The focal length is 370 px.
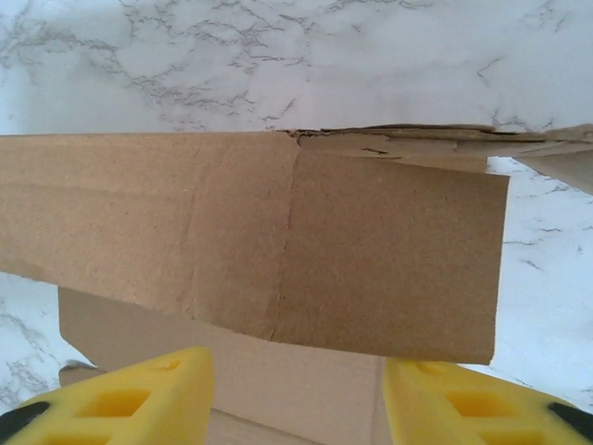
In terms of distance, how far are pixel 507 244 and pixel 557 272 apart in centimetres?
2.9

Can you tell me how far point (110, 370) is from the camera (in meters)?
0.35

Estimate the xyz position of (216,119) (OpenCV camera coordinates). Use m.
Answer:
(-0.062, -0.082, 0.281)

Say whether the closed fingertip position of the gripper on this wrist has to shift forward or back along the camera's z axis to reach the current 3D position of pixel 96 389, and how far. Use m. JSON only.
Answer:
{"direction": "back", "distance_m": 0.024}

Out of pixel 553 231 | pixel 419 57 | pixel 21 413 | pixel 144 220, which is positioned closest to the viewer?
pixel 21 413

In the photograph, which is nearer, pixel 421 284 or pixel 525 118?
pixel 421 284

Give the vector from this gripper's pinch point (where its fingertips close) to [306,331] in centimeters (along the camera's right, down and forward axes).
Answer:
(0.2, -1.2, -0.9)

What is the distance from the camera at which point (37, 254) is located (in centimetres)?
12.3

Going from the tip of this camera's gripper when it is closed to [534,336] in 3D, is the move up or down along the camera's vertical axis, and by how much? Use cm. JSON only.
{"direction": "down", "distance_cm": 2.8}

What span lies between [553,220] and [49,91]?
434mm

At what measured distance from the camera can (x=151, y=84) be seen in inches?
11.97

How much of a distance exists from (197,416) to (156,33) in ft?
1.02

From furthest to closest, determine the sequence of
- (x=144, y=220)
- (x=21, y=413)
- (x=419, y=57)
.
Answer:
(x=419, y=57) > (x=144, y=220) > (x=21, y=413)

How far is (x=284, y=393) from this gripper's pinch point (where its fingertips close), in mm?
202

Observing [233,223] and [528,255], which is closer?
[233,223]

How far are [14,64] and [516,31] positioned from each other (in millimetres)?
450

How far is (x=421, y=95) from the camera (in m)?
0.22

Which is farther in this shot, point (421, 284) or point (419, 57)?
point (419, 57)

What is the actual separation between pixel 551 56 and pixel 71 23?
0.39m

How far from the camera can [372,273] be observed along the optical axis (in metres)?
0.08

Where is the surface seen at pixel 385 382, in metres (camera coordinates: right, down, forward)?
(0.022, 0.039, 0.091)

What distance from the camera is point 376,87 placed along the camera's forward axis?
0.764 ft

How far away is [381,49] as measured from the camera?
23.0 cm

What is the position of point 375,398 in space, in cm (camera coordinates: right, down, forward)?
(5.4, 11.7, 24.6)

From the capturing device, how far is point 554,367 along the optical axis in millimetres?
205

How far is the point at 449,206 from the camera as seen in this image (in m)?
0.08

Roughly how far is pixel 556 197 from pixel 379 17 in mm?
150
